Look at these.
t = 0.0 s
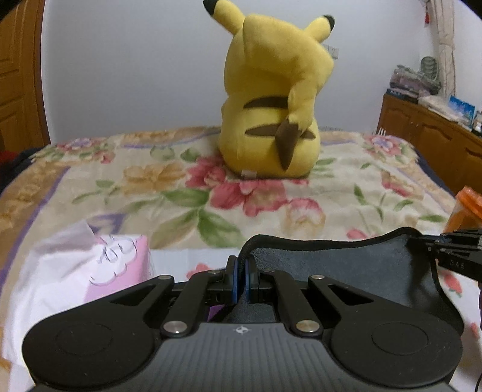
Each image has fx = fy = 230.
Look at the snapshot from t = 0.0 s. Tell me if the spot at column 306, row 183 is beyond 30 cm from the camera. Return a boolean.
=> true
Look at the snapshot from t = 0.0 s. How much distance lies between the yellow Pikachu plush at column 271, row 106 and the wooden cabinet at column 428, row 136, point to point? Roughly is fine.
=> Somewhere around 136 cm.
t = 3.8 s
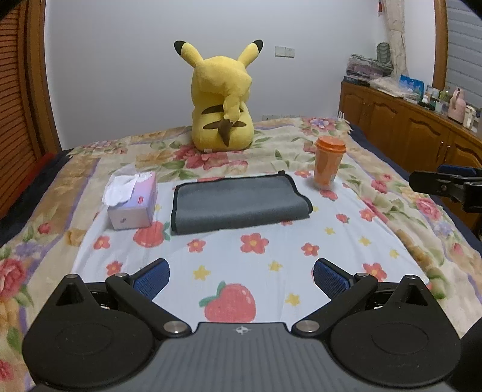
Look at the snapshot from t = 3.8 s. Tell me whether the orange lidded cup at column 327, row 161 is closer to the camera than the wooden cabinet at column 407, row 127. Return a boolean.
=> true
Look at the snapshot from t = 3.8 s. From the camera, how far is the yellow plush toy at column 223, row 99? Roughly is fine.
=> The yellow plush toy at column 223, row 99 sits about 72 cm away.
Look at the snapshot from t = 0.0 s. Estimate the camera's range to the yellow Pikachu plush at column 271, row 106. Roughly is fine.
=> Maybe 41 cm.
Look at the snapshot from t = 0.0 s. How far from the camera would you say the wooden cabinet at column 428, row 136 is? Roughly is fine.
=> 105 cm from the camera.
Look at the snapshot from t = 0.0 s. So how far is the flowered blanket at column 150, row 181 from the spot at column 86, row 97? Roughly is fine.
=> My estimate is 124 cm.
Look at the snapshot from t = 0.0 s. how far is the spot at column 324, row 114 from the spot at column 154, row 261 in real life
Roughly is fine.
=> Roughly 159 cm.
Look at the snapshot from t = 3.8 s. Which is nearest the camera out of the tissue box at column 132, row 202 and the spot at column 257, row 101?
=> The closer one is the tissue box at column 132, row 202.
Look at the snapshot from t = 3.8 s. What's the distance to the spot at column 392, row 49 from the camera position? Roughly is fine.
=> Roughly 121 cm.
